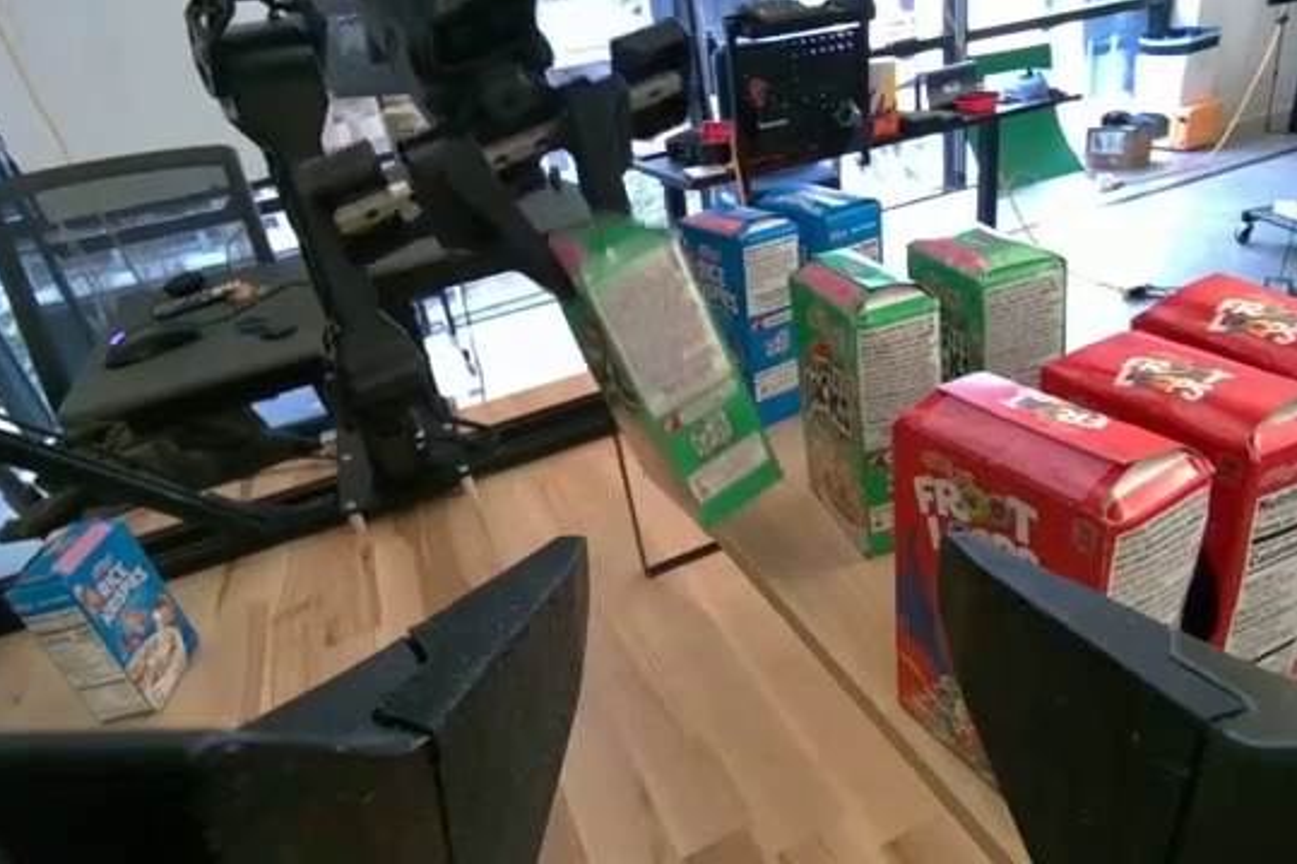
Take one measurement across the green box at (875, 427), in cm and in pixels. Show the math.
Real size ≈ 13.7 cm
Endpoints: (860, 256), (887, 553)
Size in pixels = √((887 − 860)² + (553 − 256)²) = 298 px
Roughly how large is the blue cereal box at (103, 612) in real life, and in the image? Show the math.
Real size ≈ 13.6 cm
Endpoints: (51, 543), (168, 699)
Size in pixels = √((168 − 51)² + (699 − 543)²) = 195 px
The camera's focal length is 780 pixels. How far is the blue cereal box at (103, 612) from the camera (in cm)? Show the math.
Depth = focal length × real size ÷ size in pixels = 780 × 13.6 ÷ 195 = 54.4 cm
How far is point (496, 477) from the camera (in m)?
0.787
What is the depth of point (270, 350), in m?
1.046
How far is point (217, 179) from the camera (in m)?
1.519
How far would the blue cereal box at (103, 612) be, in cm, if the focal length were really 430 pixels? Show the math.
Depth = focal length × real size ÷ size in pixels = 430 × 13.6 ÷ 195 = 30.0 cm
